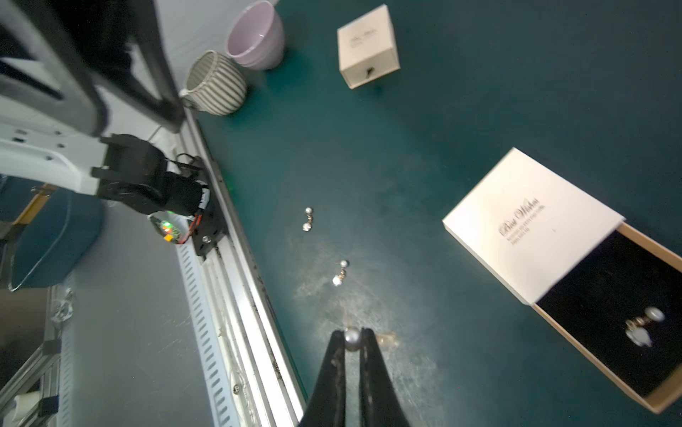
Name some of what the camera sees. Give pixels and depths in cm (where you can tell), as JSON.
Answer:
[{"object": "loose earring", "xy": [309, 215], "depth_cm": 34.3}, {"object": "counter", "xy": [442, 111], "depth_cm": 30.7}, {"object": "box", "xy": [532, 222], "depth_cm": 20.6}, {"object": "boxed earring", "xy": [644, 325]}]

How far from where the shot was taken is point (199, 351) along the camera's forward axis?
0.355 metres

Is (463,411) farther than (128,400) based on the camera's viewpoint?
No

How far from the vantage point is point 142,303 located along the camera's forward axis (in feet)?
1.456

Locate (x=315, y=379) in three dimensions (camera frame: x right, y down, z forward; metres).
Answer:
(-0.032, 0.182, 0.277)

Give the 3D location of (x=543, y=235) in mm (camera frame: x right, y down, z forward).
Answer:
(168, 20, 200)

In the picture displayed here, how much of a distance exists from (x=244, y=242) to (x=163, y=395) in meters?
0.243

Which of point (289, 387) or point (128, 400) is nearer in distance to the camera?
point (289, 387)

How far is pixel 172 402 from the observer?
0.349 m

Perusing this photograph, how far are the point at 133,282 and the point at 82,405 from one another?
0.679ft

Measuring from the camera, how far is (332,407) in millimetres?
64

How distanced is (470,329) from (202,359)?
1.187 feet

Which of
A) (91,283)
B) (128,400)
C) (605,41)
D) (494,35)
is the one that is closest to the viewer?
(605,41)

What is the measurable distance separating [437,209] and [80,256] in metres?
0.838

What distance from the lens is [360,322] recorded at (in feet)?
0.899

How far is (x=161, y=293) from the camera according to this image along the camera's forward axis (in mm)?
430

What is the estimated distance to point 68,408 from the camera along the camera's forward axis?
1.464 feet

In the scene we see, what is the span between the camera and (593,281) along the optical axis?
0.613ft
